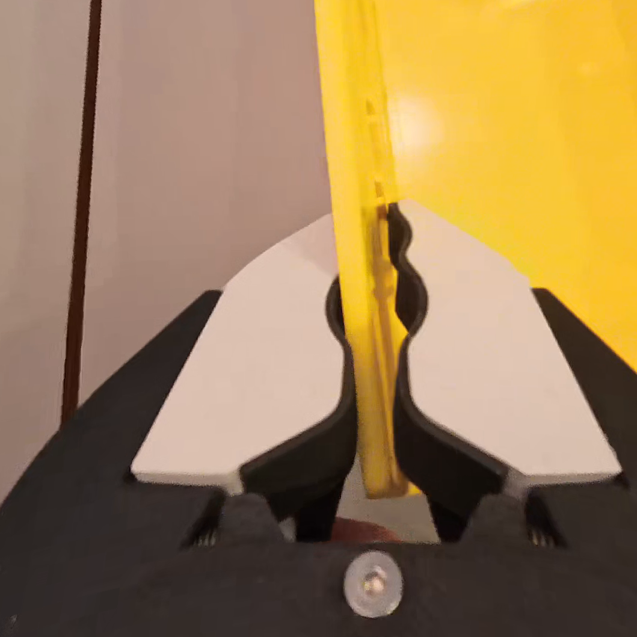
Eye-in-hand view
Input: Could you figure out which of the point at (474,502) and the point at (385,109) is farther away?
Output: the point at (385,109)
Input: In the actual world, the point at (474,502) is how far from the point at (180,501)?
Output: 3.9 cm
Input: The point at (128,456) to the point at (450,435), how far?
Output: 4.4 cm
